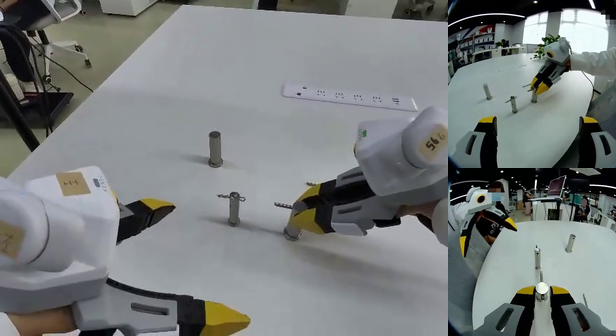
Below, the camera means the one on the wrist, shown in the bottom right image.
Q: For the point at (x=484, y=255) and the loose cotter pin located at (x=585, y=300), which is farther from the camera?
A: the point at (x=484, y=255)
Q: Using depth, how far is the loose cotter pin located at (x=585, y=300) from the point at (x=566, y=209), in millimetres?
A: 2053 mm
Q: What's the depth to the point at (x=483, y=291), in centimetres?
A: 15.1 cm
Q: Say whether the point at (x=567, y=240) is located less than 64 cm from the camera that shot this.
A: yes
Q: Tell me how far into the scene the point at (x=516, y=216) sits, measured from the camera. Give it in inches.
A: 138.5 in
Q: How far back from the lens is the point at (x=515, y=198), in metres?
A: 4.116 m
